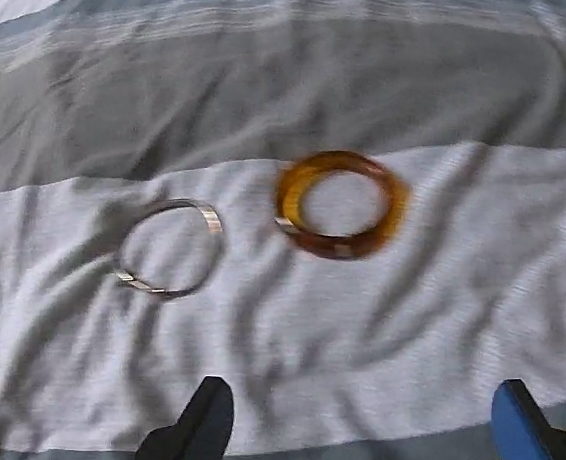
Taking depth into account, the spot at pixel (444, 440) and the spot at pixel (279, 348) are 100 millimeters apart.
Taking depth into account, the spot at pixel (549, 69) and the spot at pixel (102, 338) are 407 millimeters apart.
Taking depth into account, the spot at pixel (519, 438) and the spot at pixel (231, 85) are 319 millimeters apart.
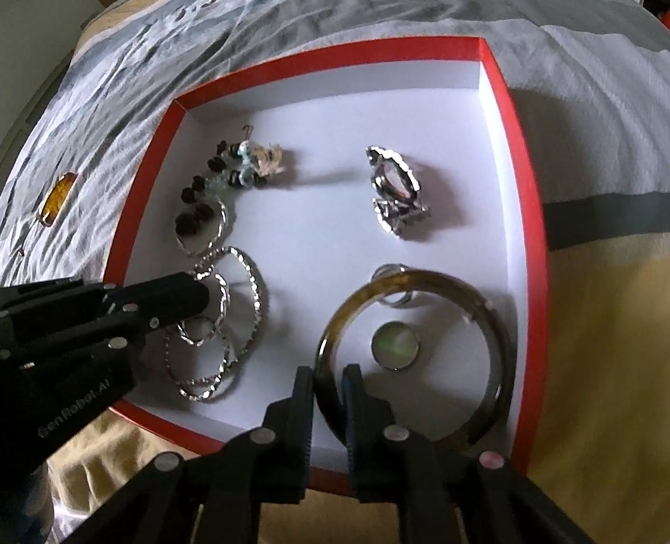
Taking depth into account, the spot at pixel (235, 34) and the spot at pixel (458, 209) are 331 millimeters apart.
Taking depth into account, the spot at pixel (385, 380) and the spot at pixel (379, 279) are 41 millimeters apart.
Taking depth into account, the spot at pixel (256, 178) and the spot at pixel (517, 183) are 130 millimeters apart.
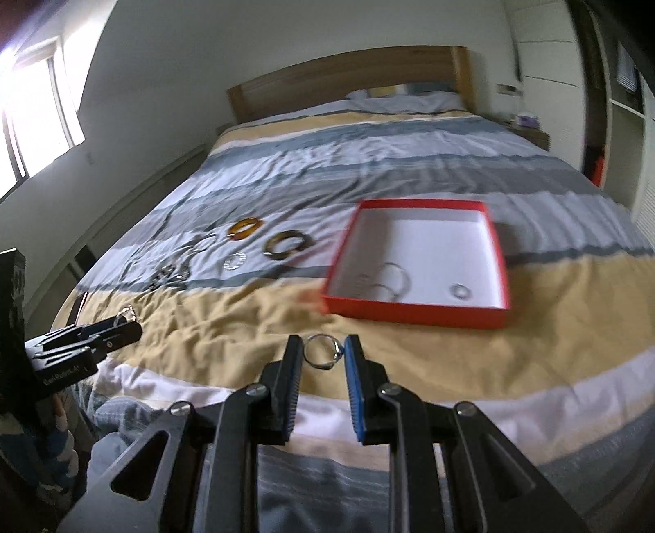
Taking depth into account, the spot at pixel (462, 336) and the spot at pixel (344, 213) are 309 millimeters apart.
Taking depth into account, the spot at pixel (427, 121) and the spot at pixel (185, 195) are 1154 millimeters apart.
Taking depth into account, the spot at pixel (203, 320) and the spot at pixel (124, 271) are 420 millimeters apart.
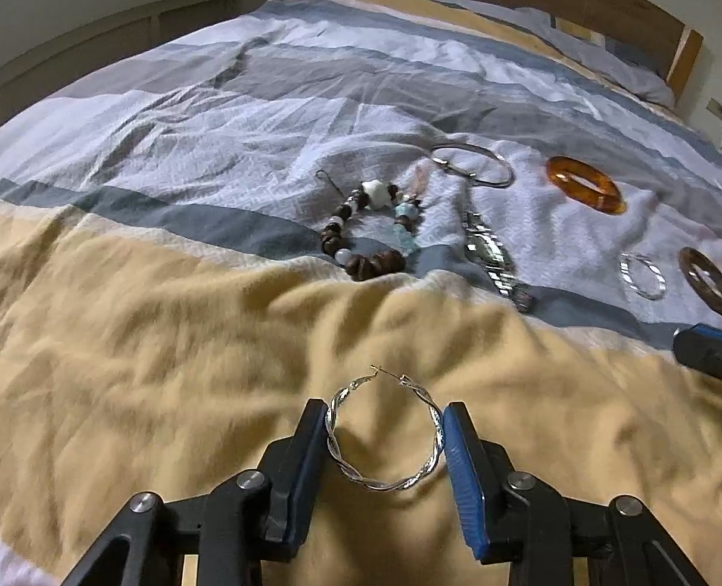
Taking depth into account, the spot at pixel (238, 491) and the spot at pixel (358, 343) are 82 millimeters apart.
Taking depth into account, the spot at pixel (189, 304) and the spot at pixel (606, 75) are 1589 millimeters apart.
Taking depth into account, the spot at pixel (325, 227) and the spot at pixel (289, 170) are 61 millimeters apart.
